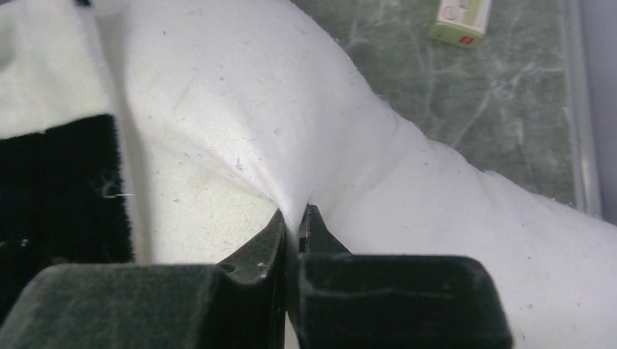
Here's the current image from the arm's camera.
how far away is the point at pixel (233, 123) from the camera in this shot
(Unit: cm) 13.8 cm
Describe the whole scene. A large piece of soft white fabric covers most of the view, with a black patch at the left, and dark gripper fingers reach in from the bottom edge. Behind it is a grey, marbled surface with a small pale box-like item near the top right. A pale grey edge or panel runs down the right side.
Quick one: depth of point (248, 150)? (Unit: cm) 13.5 cm
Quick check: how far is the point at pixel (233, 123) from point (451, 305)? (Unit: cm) 12.3 cm
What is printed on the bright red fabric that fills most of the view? The fabric filling most of the view is white rather than red, and it looks plain apart from black areas at the left.
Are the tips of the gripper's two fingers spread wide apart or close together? The fingertips are close together, pinching a fold of the fabric.
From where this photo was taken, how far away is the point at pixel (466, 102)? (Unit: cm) 36.5 cm
